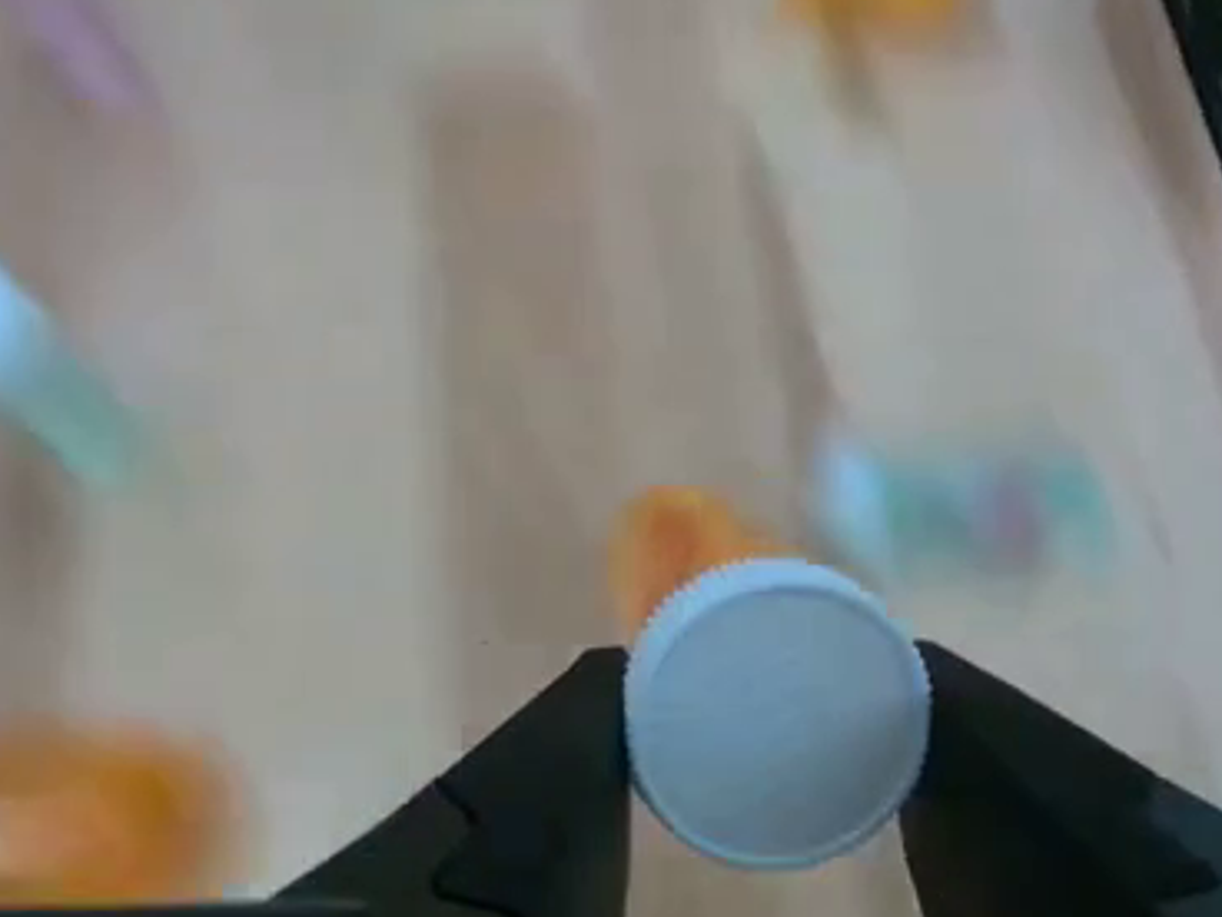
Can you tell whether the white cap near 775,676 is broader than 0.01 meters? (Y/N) Y
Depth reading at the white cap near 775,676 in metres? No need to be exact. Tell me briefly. Estimated at 0.09 meters.
